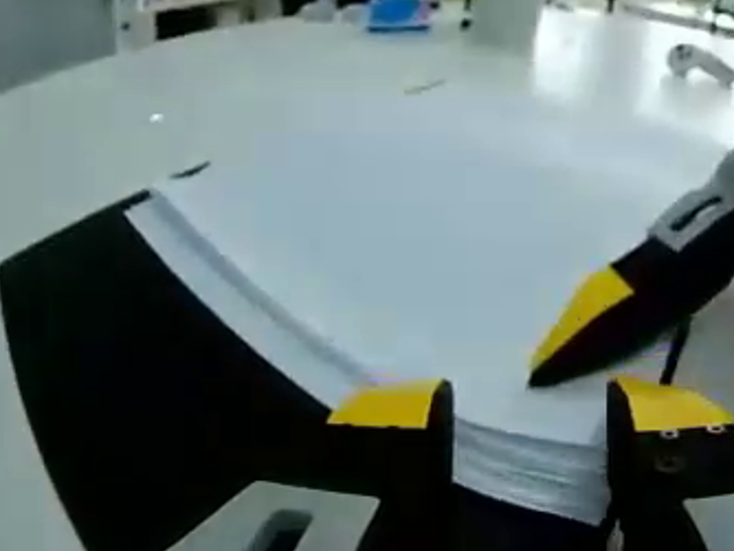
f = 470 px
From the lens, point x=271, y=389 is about 6 inches away.
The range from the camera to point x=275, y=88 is 19 inches.
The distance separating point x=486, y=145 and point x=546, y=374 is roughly 9 inches.
